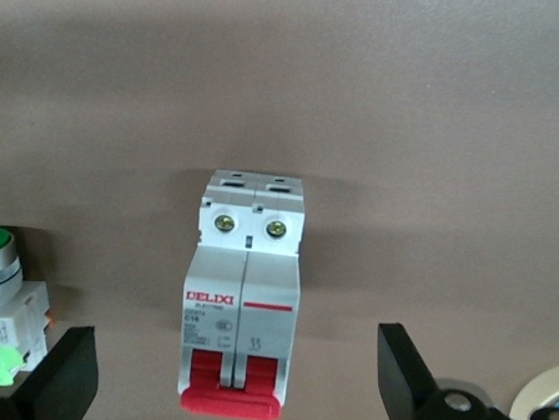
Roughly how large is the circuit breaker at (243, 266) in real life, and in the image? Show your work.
Real span: about 8.9 cm
Edges: (229, 416), (253, 173)
Span in the image = sqrt((253 - 229)^2 + (416 - 173)^2) = 244 px
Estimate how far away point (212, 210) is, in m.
0.167
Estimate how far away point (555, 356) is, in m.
0.226
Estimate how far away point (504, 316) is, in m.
0.220
